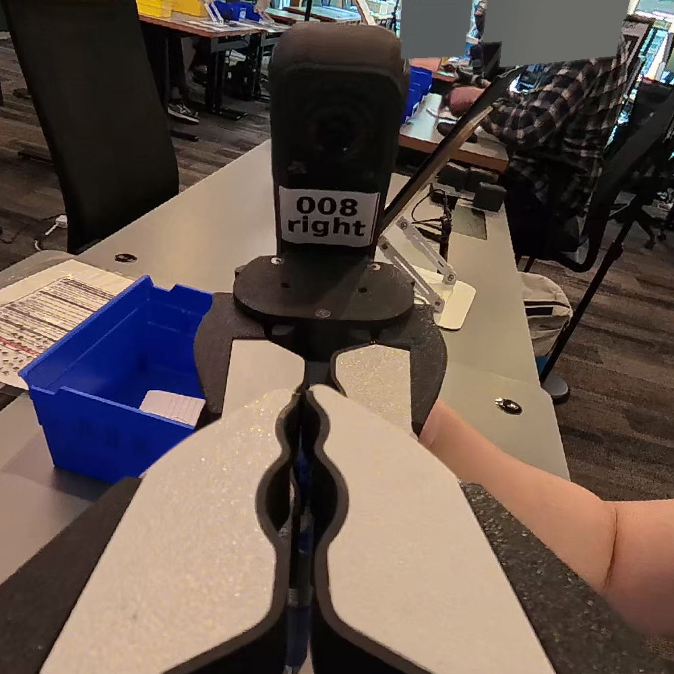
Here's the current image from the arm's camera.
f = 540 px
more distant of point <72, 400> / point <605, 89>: point <605, 89>
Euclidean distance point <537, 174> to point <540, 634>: 2.240 meters
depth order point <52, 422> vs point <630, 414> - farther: point <630, 414>
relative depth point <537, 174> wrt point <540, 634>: 2.051 meters
